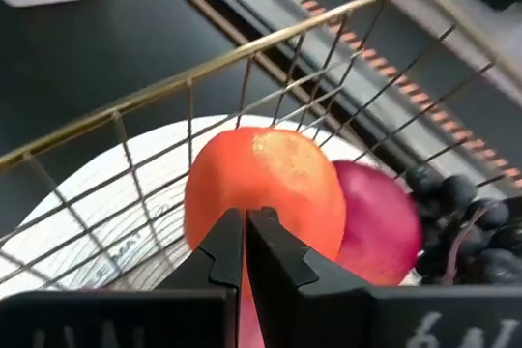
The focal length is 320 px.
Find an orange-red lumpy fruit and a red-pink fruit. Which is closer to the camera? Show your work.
Orange-red lumpy fruit: at (261, 167), depth ≈ 11.8 cm
Red-pink fruit: at (381, 242), depth ≈ 15.5 cm
Depths: 11.8 < 15.5
Closer to the camera: orange-red lumpy fruit
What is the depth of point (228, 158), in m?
0.123
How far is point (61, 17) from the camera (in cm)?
26.3
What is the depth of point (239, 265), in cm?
6.8
